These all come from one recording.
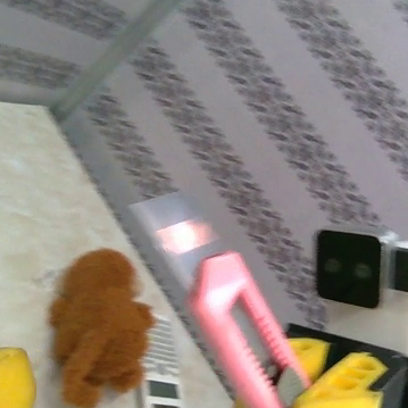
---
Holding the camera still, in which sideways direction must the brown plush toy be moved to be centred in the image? Right
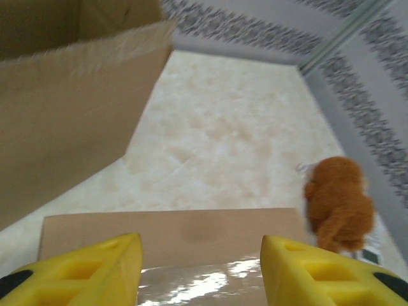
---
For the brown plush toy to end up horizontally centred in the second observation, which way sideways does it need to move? Left
